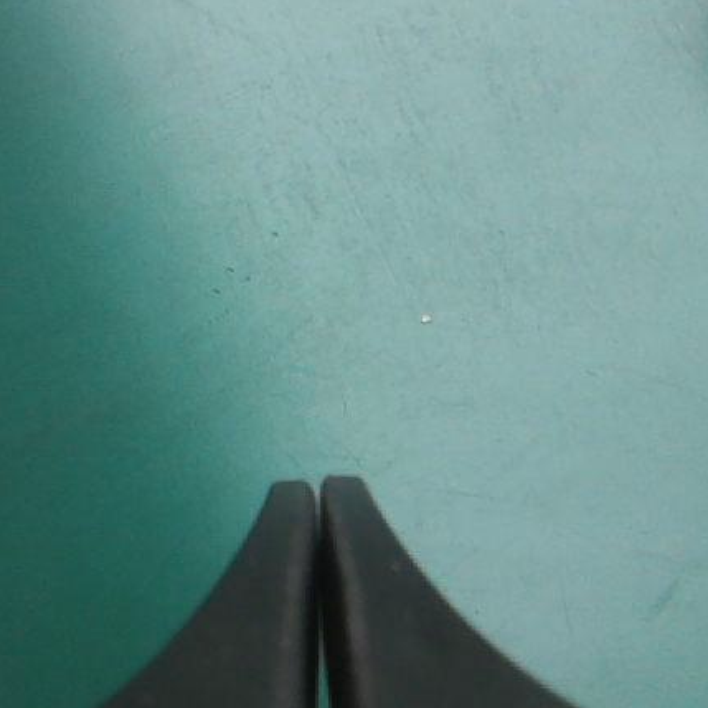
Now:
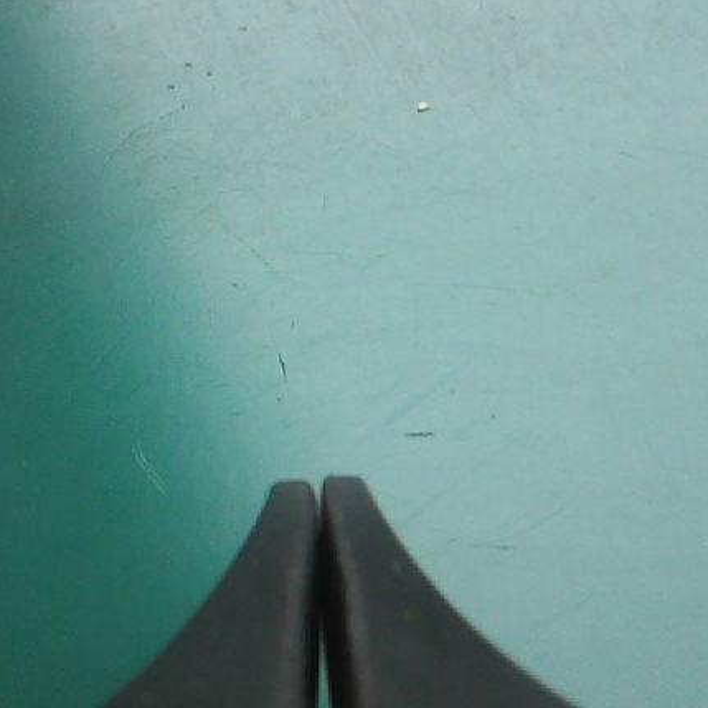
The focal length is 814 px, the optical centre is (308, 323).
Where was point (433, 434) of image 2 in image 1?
hidden
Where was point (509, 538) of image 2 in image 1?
out of view
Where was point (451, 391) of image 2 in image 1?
hidden
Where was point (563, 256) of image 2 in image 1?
[522, 471]
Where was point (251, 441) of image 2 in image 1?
hidden
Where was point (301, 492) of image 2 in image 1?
on the gripper
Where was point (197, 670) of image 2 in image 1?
on the gripper
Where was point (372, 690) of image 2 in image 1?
on the gripper
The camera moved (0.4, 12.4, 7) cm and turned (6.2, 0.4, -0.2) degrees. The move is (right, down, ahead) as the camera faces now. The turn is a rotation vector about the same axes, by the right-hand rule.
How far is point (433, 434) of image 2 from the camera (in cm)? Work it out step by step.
In image 1: hidden, so can't triangulate
Depth by eye ≈ 24.7 cm
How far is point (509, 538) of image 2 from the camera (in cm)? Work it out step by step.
In image 1: out of view, so can't triangulate
Depth by eye ≈ 23.3 cm
